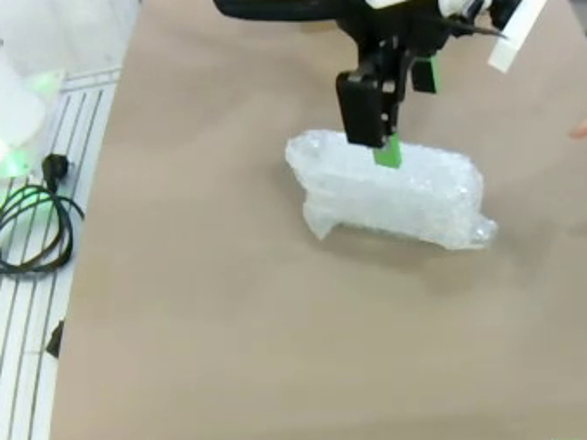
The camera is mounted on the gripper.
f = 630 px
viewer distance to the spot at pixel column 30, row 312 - 773 millimetres
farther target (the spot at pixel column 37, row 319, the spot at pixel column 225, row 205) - The spot at pixel column 37, row 319
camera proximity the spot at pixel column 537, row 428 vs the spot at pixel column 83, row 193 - The spot at pixel column 537, row 428
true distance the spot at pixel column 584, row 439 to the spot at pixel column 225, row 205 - 406 millimetres
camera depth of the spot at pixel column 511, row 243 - 566 millimetres
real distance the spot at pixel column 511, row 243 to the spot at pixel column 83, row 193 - 592 millimetres
